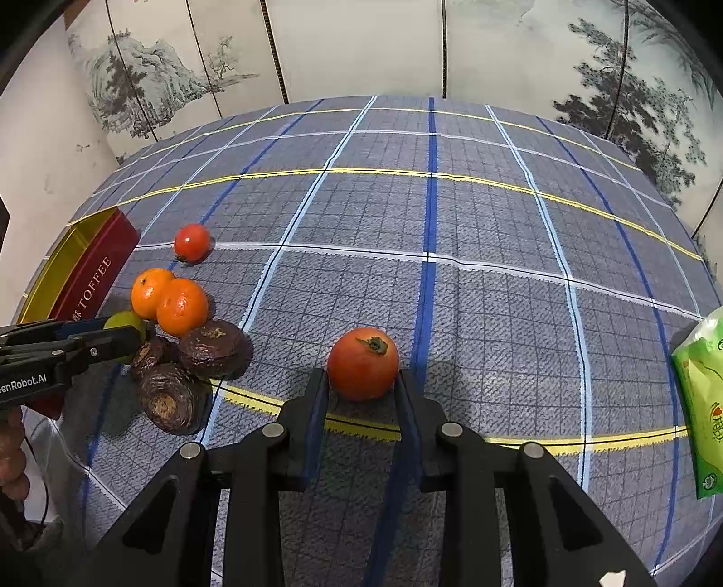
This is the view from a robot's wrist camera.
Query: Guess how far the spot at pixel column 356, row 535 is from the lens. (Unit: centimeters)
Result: Around 8.8 cm
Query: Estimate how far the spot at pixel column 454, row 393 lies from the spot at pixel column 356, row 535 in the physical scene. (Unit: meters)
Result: Around 0.083 m
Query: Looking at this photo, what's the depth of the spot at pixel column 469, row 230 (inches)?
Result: Around 7.4 in
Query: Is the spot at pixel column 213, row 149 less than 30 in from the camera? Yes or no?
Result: Yes
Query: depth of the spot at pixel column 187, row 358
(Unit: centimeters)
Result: Around 11.8 cm
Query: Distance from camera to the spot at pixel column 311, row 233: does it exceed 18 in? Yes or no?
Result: No
